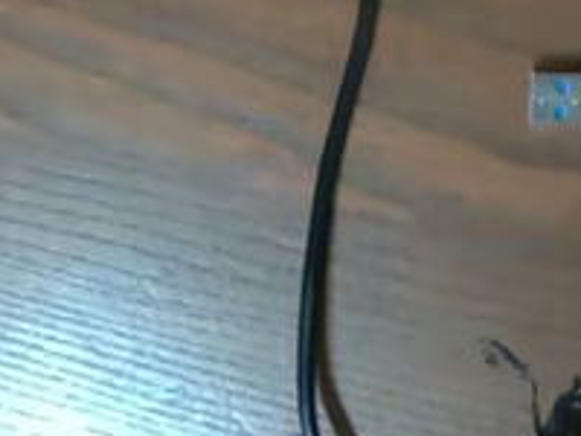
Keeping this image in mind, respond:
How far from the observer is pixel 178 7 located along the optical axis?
25.0 centimetres

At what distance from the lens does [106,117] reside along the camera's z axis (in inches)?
10.09

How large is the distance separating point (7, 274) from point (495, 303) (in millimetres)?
131

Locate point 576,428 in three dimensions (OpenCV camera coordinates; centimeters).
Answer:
(2.5, 1.9, 9.9)

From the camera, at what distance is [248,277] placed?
0.262 m

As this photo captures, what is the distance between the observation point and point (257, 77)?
9.93 inches

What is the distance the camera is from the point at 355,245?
0.259 metres

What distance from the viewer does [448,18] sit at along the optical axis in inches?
9.72

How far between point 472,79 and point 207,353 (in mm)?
99

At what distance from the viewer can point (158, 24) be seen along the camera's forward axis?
25.1 centimetres

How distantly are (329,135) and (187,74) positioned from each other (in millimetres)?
40

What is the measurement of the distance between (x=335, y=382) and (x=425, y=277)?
0.121 feet

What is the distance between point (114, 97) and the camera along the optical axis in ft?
0.837

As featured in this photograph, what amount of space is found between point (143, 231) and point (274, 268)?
37mm

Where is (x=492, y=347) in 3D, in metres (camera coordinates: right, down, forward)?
(0.048, 0.032, 0.262)

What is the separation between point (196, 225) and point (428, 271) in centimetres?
6.0

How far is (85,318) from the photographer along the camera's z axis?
0.267 metres

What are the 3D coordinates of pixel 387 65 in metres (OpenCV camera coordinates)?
(0.023, -0.039, 0.250)
